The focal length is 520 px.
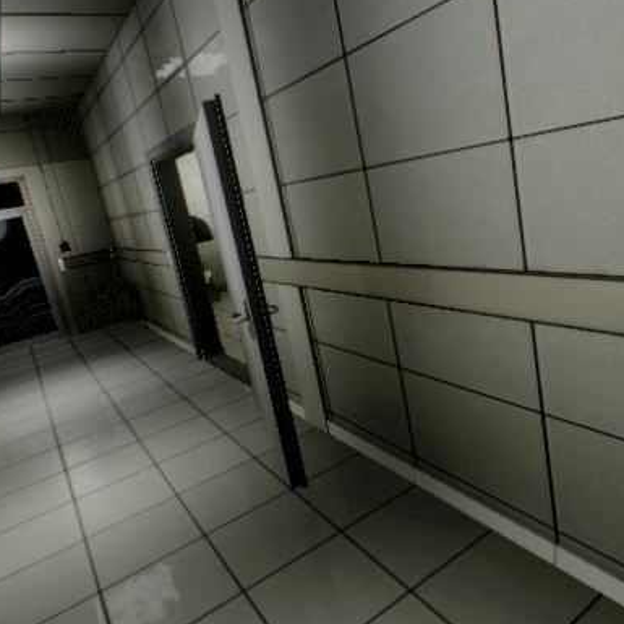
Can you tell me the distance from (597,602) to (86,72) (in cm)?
668

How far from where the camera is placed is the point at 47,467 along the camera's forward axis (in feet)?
12.7

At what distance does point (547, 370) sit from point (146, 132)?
4544 millimetres

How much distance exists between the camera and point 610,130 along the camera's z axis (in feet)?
4.42

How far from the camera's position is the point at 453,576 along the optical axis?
6.81 feet

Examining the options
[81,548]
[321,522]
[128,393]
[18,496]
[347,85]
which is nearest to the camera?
[347,85]

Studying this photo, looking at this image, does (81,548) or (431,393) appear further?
(81,548)

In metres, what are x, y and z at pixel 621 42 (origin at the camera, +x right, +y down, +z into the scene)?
(0.80, -0.69, 1.26)

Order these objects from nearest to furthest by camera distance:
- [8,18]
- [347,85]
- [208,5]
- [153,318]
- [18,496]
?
1. [347,85]
2. [208,5]
3. [18,496]
4. [8,18]
5. [153,318]

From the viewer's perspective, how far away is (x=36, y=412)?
511 centimetres

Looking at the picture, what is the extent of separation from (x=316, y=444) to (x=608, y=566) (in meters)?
1.83

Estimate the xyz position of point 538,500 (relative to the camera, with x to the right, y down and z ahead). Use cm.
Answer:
(89, 73, 200)

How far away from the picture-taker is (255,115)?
119 inches

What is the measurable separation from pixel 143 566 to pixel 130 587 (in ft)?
0.42

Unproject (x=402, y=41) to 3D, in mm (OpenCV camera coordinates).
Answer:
(346, -1023, 1896)

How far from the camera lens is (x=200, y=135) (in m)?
2.97

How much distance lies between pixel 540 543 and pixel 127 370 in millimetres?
4802

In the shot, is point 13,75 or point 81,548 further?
point 13,75

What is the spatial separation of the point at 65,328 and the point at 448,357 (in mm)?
7571

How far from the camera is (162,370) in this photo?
5575mm

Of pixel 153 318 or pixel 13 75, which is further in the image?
pixel 153 318

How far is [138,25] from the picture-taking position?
439cm

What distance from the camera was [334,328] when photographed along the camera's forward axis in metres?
3.01
